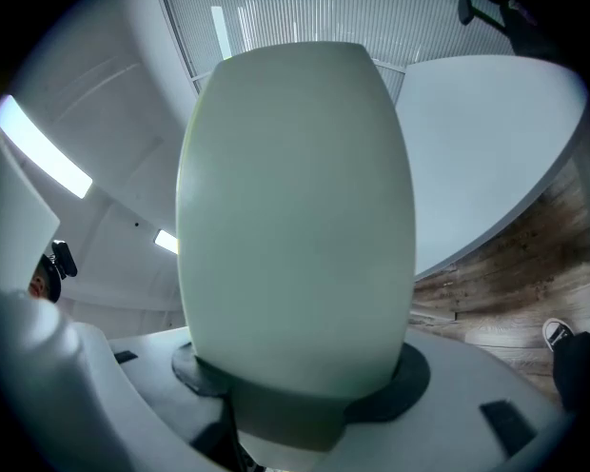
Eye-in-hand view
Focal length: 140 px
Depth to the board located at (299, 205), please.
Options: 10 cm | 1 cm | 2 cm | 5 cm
5 cm
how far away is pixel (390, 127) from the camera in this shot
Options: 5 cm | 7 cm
5 cm
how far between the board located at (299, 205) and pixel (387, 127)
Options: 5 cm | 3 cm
5 cm
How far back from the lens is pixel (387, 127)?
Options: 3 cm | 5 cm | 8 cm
5 cm
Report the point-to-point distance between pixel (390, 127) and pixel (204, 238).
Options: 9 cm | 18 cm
9 cm
